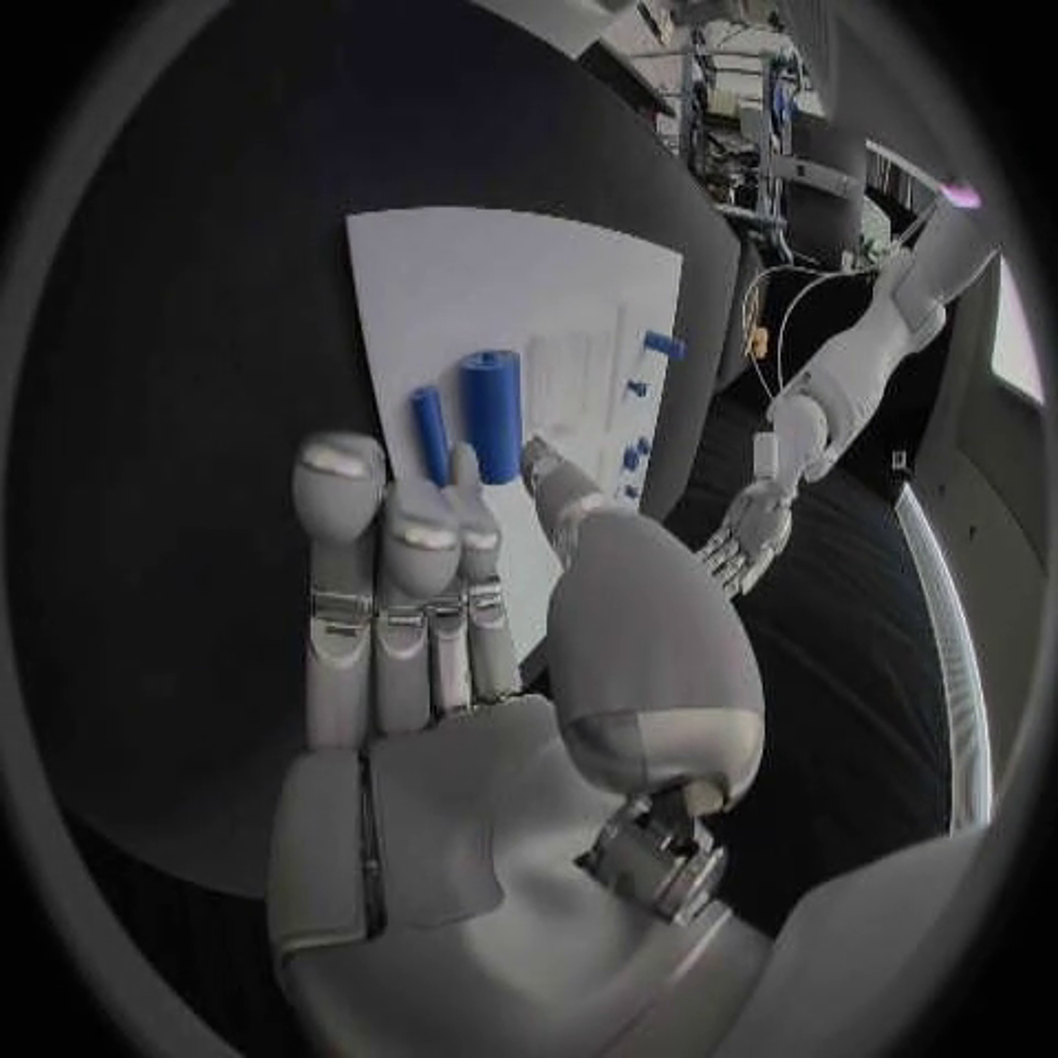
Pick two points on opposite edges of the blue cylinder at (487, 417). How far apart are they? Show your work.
True size ≈ 3.2 cm
Opposite edges: (467, 418), (522, 416)
Size in the image = √((522 − 467)² + (418 − 416)²) = 55 px
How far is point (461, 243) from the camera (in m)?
0.128
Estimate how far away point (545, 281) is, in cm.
17.6
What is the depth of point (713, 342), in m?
0.517
